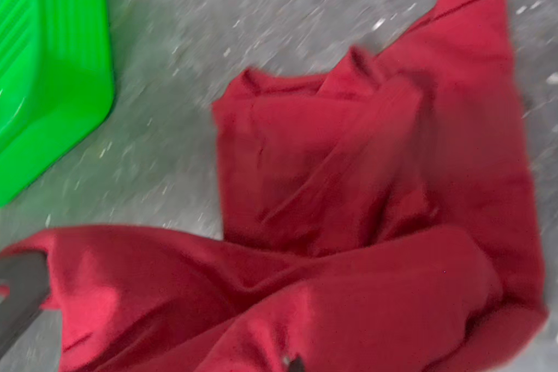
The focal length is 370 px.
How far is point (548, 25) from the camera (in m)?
0.214
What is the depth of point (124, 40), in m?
0.445
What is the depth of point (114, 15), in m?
0.465
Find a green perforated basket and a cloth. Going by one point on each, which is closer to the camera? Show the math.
Green perforated basket: at (5, 78), depth ≈ 58.3 cm
Cloth: at (373, 192), depth ≈ 23.4 cm
Comparison: 23.4 < 58.3
Closer to the camera: cloth
